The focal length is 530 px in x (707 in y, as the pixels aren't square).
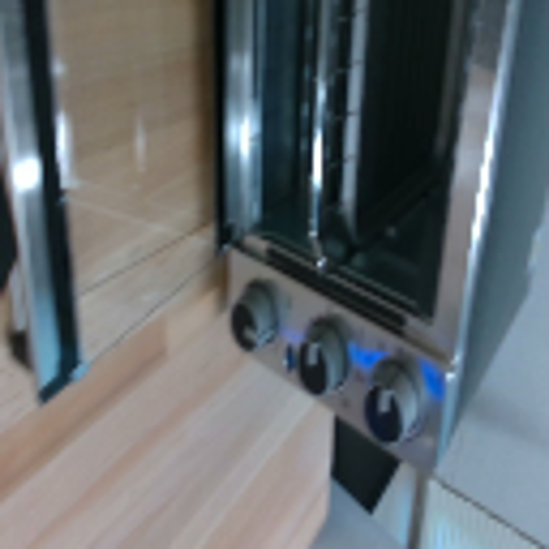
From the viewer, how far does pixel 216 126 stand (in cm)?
43.8

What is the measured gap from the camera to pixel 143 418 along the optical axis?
0.45m

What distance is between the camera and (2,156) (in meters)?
0.27

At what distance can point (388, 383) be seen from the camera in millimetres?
368

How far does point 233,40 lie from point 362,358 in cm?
20.9

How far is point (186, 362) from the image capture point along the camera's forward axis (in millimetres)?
477

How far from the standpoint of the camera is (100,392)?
15.87 inches

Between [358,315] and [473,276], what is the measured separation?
0.279 feet

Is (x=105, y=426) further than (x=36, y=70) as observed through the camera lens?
Yes

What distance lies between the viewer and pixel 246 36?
0.41 m

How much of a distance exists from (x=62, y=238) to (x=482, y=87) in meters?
0.25

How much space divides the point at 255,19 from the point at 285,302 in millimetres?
168

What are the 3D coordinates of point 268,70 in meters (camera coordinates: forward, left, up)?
(0.437, 0.006, 0.125)

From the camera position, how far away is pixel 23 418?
354 millimetres

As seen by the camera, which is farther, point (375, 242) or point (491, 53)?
point (375, 242)

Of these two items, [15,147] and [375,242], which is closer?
[15,147]

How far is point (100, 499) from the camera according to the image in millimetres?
423

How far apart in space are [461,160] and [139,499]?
33.2 centimetres

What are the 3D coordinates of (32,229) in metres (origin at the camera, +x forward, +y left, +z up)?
(0.288, 0.131, 0.018)

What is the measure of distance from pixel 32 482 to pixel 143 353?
10.6cm

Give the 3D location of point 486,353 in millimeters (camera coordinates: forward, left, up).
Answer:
(426, -169, -48)
